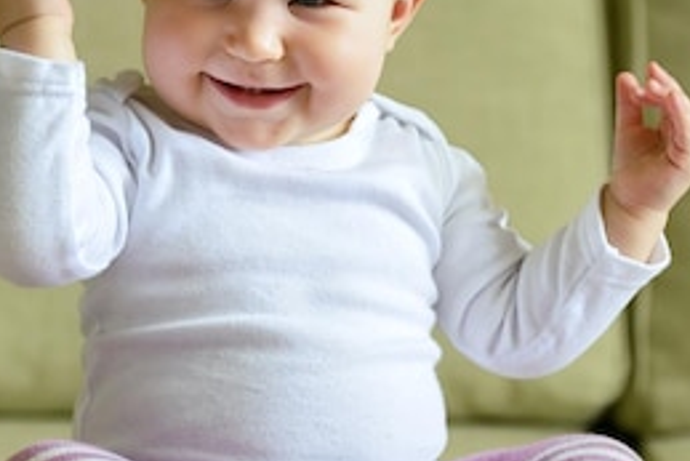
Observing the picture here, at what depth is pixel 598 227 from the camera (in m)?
1.42

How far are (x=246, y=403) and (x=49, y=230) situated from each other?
16 cm

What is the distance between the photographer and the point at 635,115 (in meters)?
1.41

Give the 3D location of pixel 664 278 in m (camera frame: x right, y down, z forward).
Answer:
(0.28, 0.04, 2.00)

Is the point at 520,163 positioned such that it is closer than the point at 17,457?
No

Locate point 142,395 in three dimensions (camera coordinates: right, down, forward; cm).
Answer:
(-12, 10, 136)

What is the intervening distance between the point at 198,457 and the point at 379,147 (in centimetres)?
24

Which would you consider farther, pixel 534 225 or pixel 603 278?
pixel 534 225

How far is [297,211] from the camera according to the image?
138 centimetres

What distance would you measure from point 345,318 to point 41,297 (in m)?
0.65

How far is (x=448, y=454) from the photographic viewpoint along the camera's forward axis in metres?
1.78

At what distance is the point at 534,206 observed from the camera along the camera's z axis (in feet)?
6.44

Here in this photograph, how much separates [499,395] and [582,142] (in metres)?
0.24

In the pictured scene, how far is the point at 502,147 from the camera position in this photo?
1.97m

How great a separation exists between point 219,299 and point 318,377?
75 millimetres

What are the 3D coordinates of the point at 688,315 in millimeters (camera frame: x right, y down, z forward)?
(300, 75, 1981)

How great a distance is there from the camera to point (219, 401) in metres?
1.34

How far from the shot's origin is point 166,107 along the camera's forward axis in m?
1.42

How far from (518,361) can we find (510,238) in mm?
80

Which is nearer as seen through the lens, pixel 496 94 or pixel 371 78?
pixel 371 78

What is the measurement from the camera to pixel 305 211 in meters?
1.38
